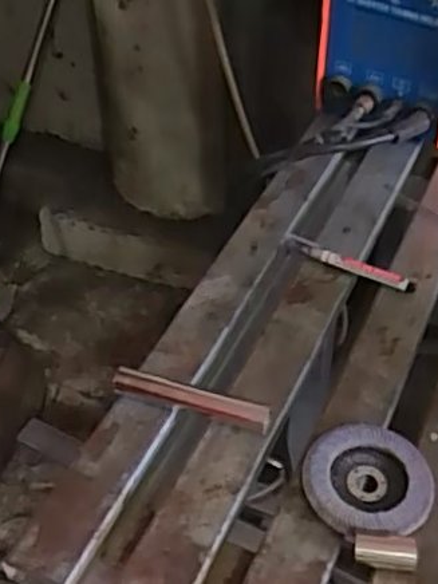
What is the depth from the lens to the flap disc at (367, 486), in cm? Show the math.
Opposite edges: (300, 482), (435, 482)
Actual span across the view ~ 9.6 cm
Apparent span = 435 - 300 = 135 px
Focal length ~ 790 px
Distance from the camera = focal length * actual span / apparent span = 790 * 9.6 / 135 = 56.2 cm
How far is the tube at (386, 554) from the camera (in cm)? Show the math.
Opposite edges: (353, 549), (418, 555)
Actual span across the view ~ 4.3 cm
Apparent span = sqrt((418 - 353)**2 + (555 - 549)**2) = 65 px
Distance from the camera = focal length * actual span / apparent span = 790 * 4.3 / 65 = 52.3 cm
